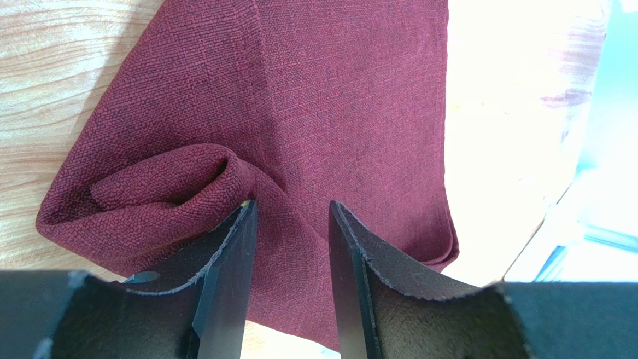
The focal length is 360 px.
Prompt: So if I just push forward from here, do I pass within 5 cm of the dark red napkin at (272, 105)? Write 1 for yes and 0 for no.
Response: 1

Prompt: How far forward along the gripper's axis does the dark red napkin at (272, 105) sit relative to the gripper's fingertips?
Response: It's 4.1 cm.

